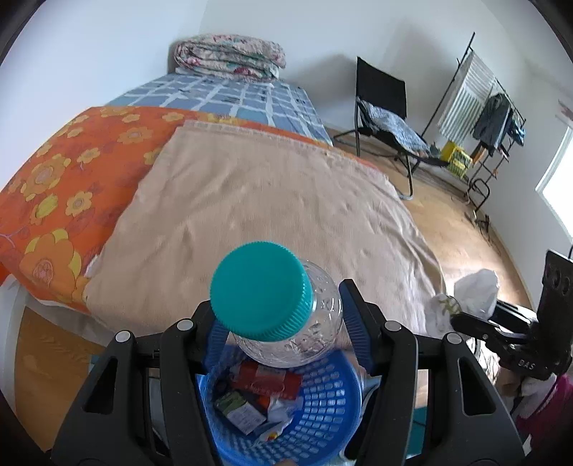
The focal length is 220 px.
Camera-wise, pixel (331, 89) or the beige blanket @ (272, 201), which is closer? Of pixel (331, 89) and the beige blanket @ (272, 201), the shallower in depth is the beige blanket @ (272, 201).
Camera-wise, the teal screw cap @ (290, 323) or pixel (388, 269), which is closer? Of the teal screw cap @ (290, 323) and pixel (388, 269), the shallower in depth is the teal screw cap @ (290, 323).
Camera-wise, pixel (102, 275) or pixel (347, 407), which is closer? Of pixel (102, 275) and pixel (347, 407), the shallower in depth is pixel (102, 275).
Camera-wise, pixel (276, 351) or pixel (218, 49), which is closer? Of pixel (276, 351) and pixel (218, 49), the shallower in depth is pixel (276, 351).
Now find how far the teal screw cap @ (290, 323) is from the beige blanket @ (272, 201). The distance separating the beige blanket @ (272, 201) and the teal screw cap @ (290, 323) is roughly 355 mm.
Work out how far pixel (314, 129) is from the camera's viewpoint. Seen from the camera, pixel (314, 129) lies at a depth of 849 mm.
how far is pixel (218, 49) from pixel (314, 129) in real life The distance of pixel (314, 129) from pixel (218, 49) is about 920 mm.
